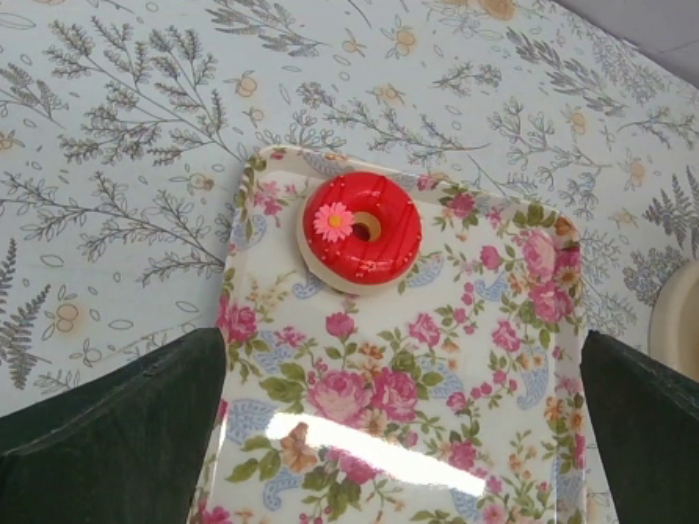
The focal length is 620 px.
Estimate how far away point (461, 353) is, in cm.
35.8
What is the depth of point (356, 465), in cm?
31.8
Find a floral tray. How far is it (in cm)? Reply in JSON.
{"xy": [392, 493], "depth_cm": 32.0}
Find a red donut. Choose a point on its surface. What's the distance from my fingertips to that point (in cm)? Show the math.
Where the fingertips would meet: pixel (403, 346), depth ≈ 14.9 cm
Red donut: pixel (361, 223), depth ≈ 33.0 cm
Forward = object depth - fingertip depth = 33.0 - 14.9 = 18.1 cm
Right of the fingertips ≈ -2.4 cm
Down from the fingertips ≈ -4.4 cm
Straight-line distance = √(forward² + right² + down²) = √(18.1² + (-2.4)² + (-4.4)²) = 18.8 cm
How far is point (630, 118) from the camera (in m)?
0.468
